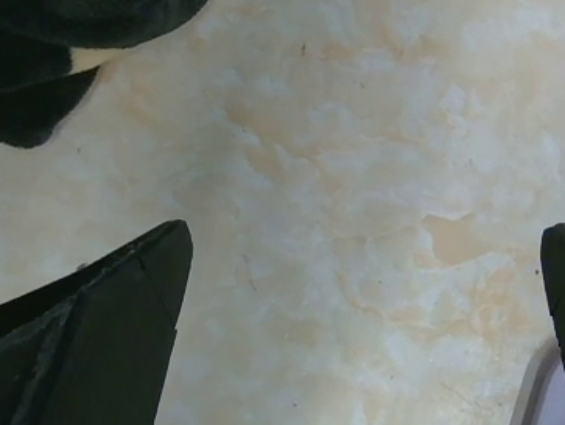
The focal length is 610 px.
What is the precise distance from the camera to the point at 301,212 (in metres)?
0.329

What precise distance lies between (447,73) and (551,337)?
160mm

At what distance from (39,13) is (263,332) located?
187 mm

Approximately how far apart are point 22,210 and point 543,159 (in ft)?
0.926

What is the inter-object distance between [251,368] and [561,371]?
16.9 centimetres

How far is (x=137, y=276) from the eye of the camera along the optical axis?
12.4 cm

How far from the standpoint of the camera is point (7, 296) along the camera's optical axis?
323 mm

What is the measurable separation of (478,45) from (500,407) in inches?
8.02

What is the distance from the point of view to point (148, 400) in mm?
131

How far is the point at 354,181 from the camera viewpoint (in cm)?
33.1

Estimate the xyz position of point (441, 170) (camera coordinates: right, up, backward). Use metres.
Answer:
(0.089, 0.023, -0.333)

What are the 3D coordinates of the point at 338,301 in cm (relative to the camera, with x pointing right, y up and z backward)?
(3.0, -4.7, -32.9)

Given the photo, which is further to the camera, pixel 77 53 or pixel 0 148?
pixel 0 148

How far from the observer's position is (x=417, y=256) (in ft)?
1.086

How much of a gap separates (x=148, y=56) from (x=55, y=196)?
0.283ft

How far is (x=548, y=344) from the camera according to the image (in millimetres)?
332

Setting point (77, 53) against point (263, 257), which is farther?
point (263, 257)

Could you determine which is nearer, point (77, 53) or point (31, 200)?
point (77, 53)

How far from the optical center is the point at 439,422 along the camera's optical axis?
32.8cm

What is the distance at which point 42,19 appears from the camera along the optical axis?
0.714 feet

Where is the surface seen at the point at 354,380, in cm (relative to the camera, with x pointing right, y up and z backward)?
(3.9, -8.9, -32.8)
